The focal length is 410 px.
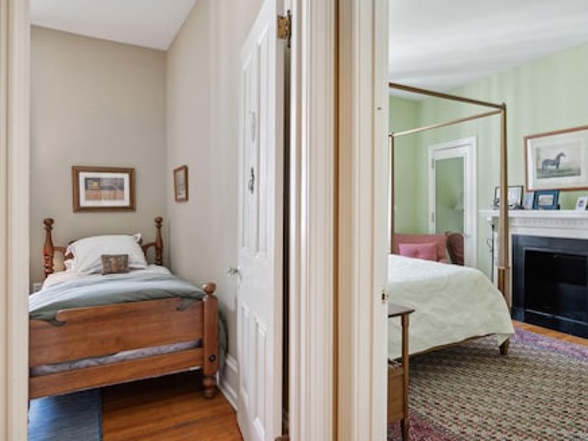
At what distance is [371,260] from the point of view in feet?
4.46

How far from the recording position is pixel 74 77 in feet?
14.3

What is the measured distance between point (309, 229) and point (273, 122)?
463 mm

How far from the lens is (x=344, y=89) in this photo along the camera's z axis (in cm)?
138

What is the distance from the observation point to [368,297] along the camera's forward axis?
4.46 ft

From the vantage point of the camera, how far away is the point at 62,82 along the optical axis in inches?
170

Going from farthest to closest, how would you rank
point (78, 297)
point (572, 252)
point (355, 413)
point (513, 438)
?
1. point (572, 252)
2. point (78, 297)
3. point (513, 438)
4. point (355, 413)

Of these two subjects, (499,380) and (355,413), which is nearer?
(355,413)

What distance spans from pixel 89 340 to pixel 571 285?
435 cm

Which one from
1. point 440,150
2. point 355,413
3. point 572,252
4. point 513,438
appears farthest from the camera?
point 440,150

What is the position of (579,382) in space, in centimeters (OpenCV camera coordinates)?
(188, 107, 254)

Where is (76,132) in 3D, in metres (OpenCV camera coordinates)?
(-2.17, -0.89, 4.38)

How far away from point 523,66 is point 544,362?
324 cm

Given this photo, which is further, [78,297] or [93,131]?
[93,131]

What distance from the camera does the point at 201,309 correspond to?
2651mm

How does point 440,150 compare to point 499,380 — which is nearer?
point 499,380

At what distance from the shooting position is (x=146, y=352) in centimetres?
254

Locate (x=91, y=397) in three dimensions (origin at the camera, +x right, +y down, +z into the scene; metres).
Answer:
(-1.26, 1.11, 2.78)

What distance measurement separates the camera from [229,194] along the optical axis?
265cm

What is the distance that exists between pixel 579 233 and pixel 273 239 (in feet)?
12.1

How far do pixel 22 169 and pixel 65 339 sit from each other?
1622 mm

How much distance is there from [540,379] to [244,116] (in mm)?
2523

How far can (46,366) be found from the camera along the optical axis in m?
2.34
